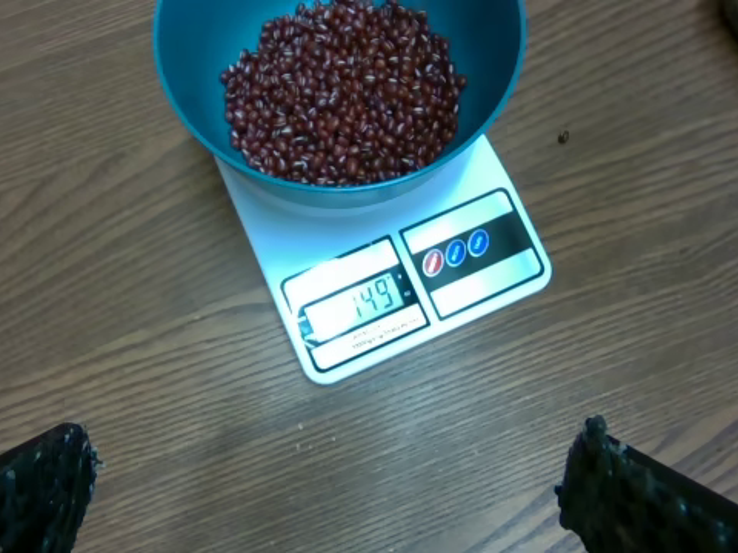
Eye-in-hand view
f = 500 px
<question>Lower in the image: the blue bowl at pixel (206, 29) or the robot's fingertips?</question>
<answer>the robot's fingertips</answer>
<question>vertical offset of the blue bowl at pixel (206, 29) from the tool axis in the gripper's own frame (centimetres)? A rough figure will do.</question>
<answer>7 cm up</answer>
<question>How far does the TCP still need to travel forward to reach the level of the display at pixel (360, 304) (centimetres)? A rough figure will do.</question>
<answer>roughly 17 cm</answer>
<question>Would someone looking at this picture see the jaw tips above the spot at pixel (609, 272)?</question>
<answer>no</answer>
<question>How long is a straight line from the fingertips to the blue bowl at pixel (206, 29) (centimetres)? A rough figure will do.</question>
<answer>roughly 24 cm</answer>
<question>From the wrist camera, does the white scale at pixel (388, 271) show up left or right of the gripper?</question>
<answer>right</answer>
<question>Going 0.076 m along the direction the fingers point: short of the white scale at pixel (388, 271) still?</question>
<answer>yes</answer>
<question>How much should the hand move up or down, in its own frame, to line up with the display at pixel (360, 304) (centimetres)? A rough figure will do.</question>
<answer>6 cm down</answer>
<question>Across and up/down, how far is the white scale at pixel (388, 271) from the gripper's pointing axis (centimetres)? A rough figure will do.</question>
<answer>3 cm right; 5 cm down</answer>
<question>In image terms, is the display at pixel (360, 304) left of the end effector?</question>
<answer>no</answer>
